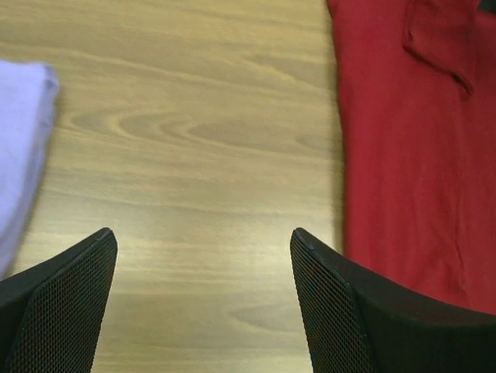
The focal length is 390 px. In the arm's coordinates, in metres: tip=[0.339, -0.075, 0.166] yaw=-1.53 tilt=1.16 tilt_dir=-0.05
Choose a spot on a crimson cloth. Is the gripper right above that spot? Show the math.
Crimson cloth: at (433, 67)
Where the gripper would land: (166, 266)
Offset right in the image ≈ 0.251 m
Offset up in the image ≈ 0.194 m
Image right, in the arm's axes = (cos(yaw), sin(yaw)) = (cos(-1.53), sin(-1.53)) = (0.041, -0.999)
Image up, in the arm's axes = (-sin(yaw), cos(yaw)) = (0.999, 0.041)
Move = offset right × image right + offset up × image up = 0.251 × (0.041, -0.999) + 0.194 × (0.999, 0.041) = (0.204, -0.243) m
New position = tip + move = (0.339, -0.075) + (0.204, -0.243) = (0.543, -0.318) m
Length of the move = √(0.204² + (-0.243)²) = 0.317 m
Lined up (within 0.02 m)? 0.317 ≥ 0.02, so no
